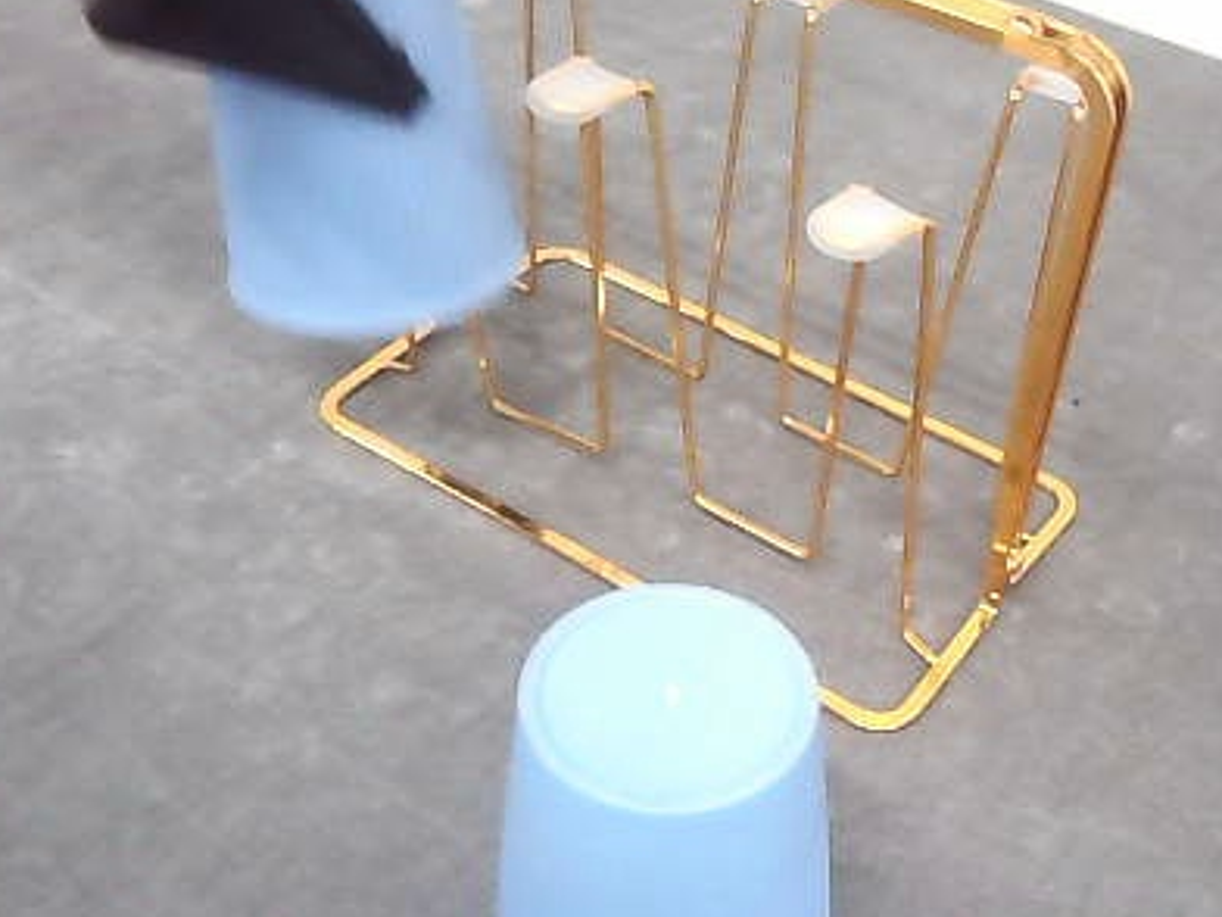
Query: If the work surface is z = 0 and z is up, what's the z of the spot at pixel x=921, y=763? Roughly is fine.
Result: Roughly 0 mm
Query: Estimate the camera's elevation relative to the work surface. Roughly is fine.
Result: Roughly 312 mm
